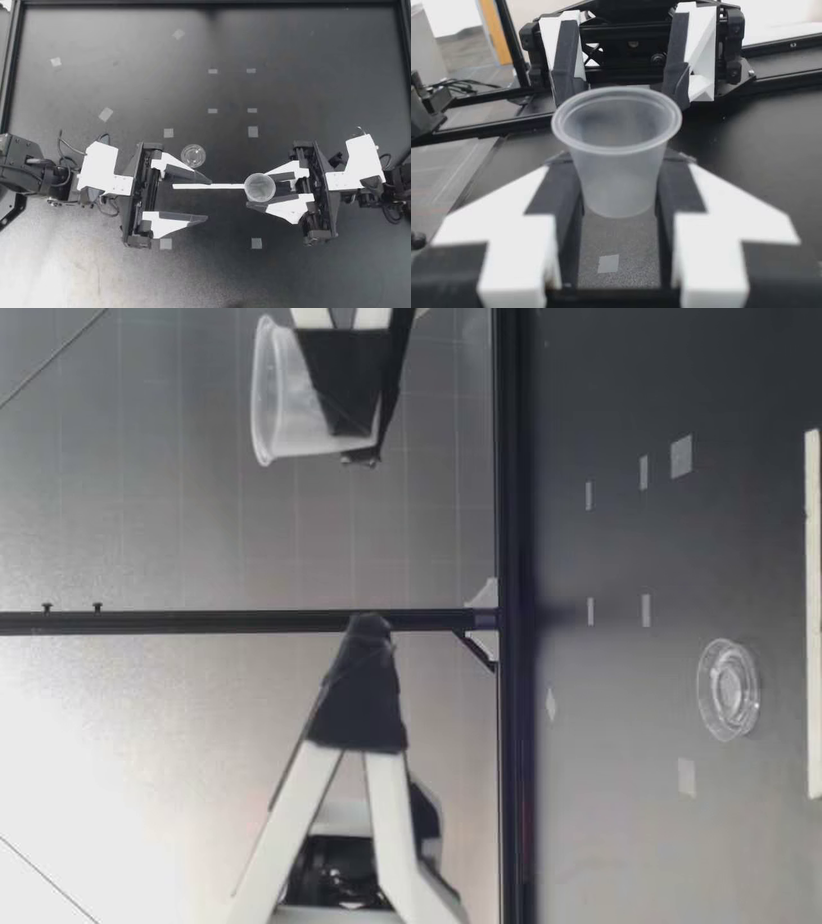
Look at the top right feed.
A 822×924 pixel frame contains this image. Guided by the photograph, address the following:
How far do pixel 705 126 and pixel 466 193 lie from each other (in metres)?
0.34

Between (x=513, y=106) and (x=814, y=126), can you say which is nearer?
(x=814, y=126)

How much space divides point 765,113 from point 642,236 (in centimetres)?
29.0

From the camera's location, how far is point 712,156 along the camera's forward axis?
0.50 meters

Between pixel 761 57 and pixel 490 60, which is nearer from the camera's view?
pixel 761 57

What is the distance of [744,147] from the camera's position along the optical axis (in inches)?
19.65

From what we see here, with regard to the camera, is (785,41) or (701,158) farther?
(785,41)

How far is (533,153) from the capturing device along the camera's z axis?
61.1 cm

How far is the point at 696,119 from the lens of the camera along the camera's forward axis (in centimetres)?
59.9

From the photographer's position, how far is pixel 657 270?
34.9 centimetres

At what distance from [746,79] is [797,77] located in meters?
0.07

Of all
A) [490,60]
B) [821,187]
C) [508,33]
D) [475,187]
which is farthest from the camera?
[490,60]

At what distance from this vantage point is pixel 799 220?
369mm

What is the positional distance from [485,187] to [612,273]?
0.874 ft

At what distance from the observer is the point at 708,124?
1.885 ft

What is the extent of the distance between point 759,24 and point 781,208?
24.33 inches

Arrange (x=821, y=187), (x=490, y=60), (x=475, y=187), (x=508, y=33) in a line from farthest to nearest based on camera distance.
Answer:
(x=490, y=60) → (x=508, y=33) → (x=475, y=187) → (x=821, y=187)

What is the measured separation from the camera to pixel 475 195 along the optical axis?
53.6cm

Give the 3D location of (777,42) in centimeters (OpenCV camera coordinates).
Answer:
(29.9, -21.7, 75.0)

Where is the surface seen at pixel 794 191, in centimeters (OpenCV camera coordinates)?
(17.8, 3.2, 40.5)

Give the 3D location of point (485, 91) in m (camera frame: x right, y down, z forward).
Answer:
(-0.283, -0.151, 0.896)

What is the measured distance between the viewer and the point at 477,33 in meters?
4.74

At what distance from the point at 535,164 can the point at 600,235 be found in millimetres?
206
